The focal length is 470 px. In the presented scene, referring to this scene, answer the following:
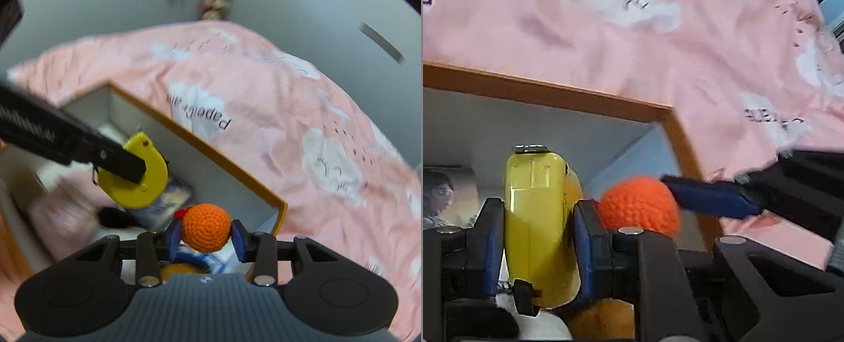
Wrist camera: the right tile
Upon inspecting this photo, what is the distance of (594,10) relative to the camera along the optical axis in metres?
0.472

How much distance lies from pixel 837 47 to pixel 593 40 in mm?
938

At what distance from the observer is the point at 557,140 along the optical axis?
0.930ft

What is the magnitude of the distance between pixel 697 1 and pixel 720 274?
0.634 metres

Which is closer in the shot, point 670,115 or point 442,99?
point 442,99

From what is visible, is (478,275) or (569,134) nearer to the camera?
(478,275)

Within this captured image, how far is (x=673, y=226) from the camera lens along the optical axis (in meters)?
0.230

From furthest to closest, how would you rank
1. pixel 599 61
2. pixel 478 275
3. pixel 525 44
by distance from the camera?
pixel 599 61, pixel 525 44, pixel 478 275

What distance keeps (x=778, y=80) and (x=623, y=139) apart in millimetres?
472

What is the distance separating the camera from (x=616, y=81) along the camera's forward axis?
38.8 centimetres

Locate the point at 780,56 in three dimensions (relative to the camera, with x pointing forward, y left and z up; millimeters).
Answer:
(756, -256, 184)

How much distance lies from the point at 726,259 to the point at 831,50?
41.98 inches

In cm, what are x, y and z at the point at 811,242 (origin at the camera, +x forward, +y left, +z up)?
(37.9, -15.3, -6.4)

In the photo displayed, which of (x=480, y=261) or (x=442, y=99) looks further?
(x=442, y=99)

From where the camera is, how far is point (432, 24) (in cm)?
28.5

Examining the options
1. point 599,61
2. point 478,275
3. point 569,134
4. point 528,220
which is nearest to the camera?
point 478,275

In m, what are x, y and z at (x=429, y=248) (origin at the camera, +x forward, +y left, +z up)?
(0.092, 0.042, -0.017)

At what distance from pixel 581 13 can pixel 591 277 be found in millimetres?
369

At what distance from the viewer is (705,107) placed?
1.455 feet

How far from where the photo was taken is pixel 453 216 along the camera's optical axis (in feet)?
0.847

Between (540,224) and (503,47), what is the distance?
0.728 feet

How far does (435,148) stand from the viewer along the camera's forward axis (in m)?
0.246

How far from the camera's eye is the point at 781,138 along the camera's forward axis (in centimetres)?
55.7
